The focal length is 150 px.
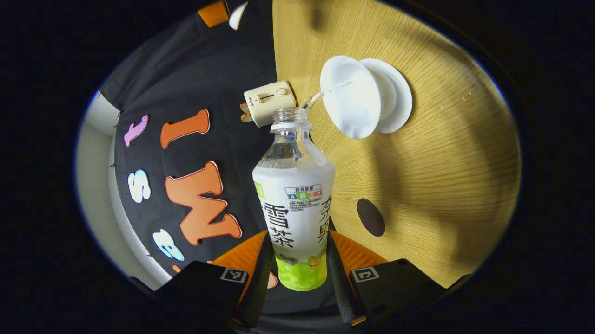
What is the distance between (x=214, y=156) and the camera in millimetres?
529

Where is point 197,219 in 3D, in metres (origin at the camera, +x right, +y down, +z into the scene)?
(-0.419, 0.236, 0.493)

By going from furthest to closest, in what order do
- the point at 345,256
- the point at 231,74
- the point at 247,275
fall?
the point at 231,74, the point at 345,256, the point at 247,275

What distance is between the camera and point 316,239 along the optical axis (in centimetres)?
10.4

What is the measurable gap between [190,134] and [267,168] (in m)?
0.61

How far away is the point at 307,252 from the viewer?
0.340 feet

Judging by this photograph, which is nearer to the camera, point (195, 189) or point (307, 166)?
point (307, 166)

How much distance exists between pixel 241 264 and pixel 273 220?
47 millimetres

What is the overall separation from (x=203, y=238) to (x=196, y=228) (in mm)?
56

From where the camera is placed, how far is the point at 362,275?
0.06 m

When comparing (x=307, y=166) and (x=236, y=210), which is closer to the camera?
(x=307, y=166)

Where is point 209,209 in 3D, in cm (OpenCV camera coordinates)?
(-35.4, 18.3, 51.3)

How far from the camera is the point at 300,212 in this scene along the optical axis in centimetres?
9.2

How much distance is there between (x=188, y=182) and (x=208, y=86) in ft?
1.55

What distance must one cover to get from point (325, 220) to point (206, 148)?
0.58 m

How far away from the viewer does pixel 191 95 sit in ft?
1.48

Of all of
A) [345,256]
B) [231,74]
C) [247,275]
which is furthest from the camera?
[231,74]

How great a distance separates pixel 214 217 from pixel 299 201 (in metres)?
0.58

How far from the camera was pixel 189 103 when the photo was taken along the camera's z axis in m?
0.46

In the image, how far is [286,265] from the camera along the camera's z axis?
111 mm

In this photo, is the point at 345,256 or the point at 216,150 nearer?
the point at 345,256

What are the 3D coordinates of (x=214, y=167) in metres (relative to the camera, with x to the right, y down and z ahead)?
(-0.324, -0.010, 0.527)

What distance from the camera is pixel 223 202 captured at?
534 mm
